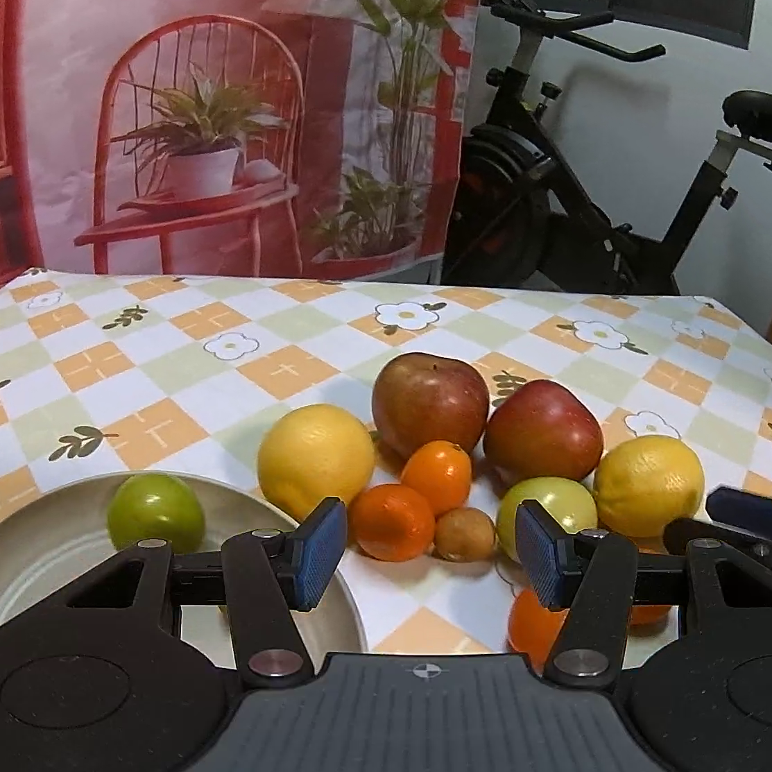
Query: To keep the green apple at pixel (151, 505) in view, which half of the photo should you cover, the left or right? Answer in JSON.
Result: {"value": "right"}
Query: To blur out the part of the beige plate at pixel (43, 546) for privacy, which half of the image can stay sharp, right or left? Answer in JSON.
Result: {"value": "right"}
